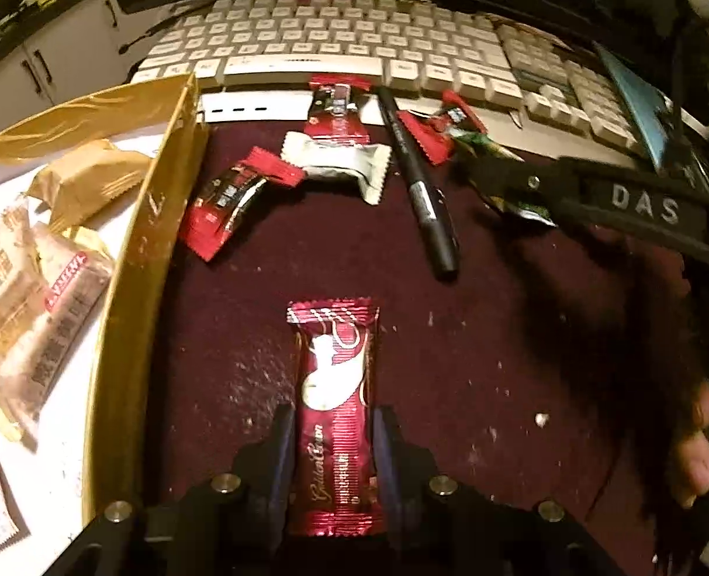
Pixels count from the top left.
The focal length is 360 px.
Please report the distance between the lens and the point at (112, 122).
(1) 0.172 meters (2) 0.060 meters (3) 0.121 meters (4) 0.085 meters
1
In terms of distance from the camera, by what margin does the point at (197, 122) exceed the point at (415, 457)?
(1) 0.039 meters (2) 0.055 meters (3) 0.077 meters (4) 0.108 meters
3
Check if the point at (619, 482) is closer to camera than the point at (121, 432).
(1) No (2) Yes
1
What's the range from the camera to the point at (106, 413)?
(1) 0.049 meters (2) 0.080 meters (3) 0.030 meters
2
